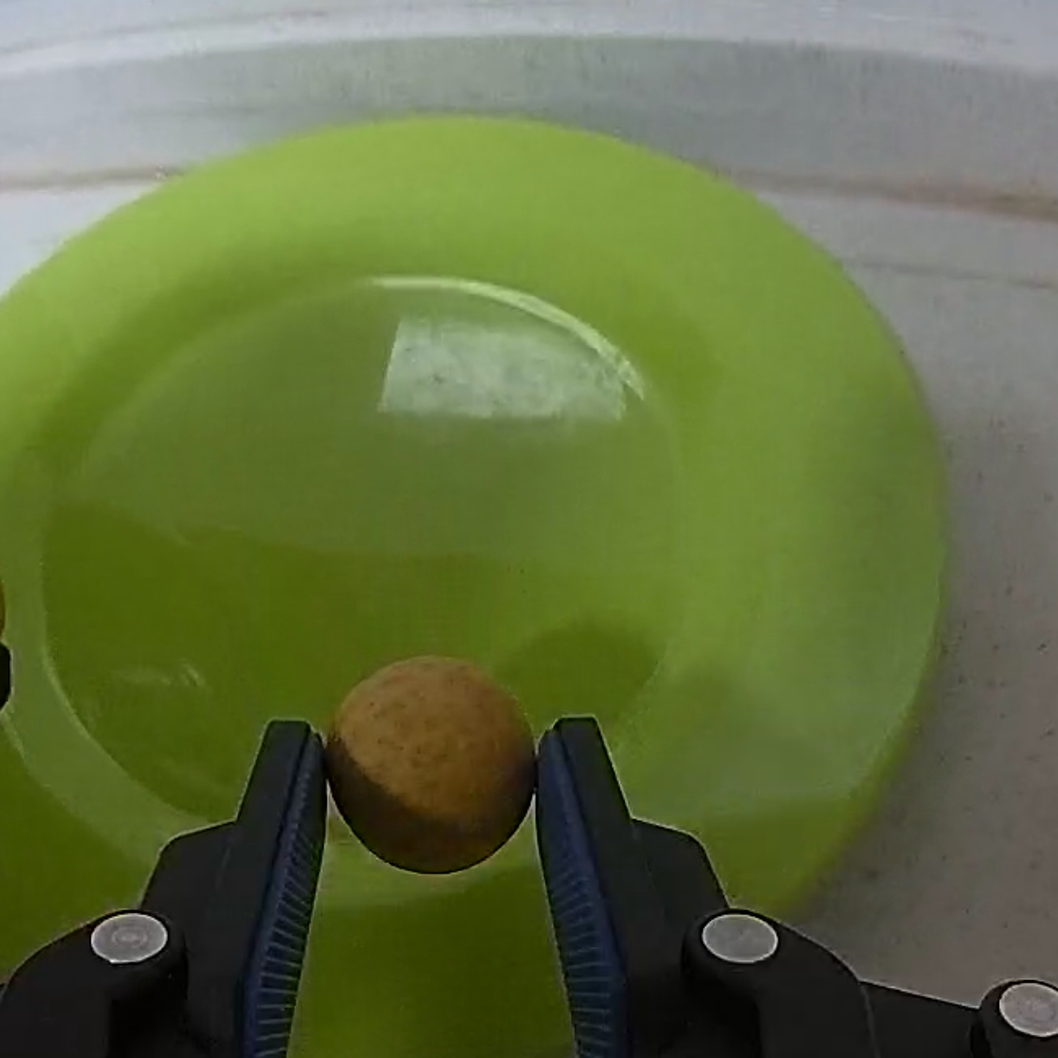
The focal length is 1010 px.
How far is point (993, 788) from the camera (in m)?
0.147
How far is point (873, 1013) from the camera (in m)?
0.069
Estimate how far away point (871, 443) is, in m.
0.170
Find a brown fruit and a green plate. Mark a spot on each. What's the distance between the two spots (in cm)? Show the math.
Brown fruit: pixel (428, 751), depth ≈ 11.5 cm
Green plate: pixel (518, 397), depth ≈ 20.5 cm
Offset across the image ≈ 5.2 cm
Depth offset = 20.5 − 11.5 = 9.0 cm
Distance = √(offset across the image² + depth offset²) = √(5.2² + 9.0²) = 10.4 cm
